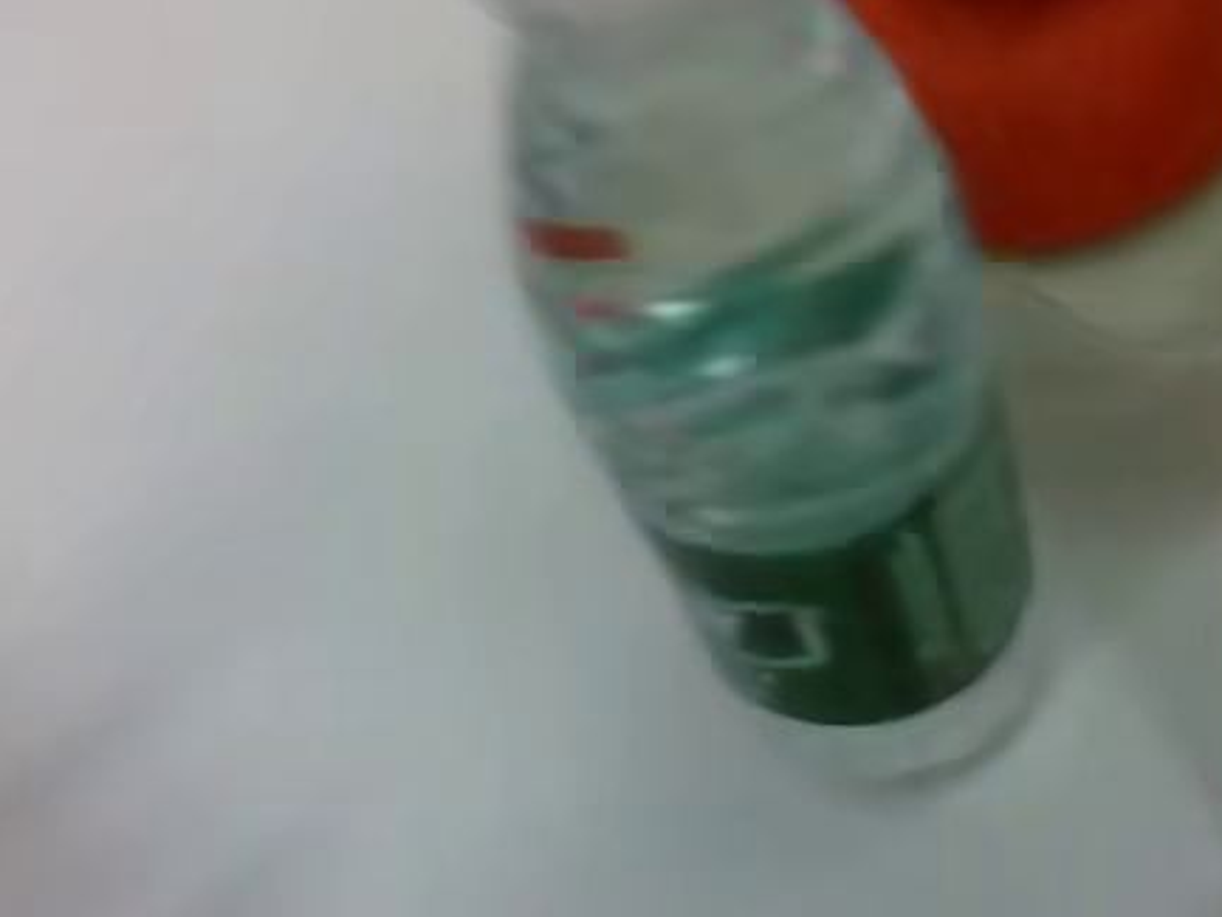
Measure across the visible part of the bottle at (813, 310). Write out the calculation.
True size: about 5.5 cm
Edge pixels: (554, 365), (974, 277)
Size in the image = sqrt((974 - 554)^2 + (365 - 277)^2) = 429 px
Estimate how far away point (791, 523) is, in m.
0.226
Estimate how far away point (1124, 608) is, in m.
0.307
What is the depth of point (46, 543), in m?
0.372
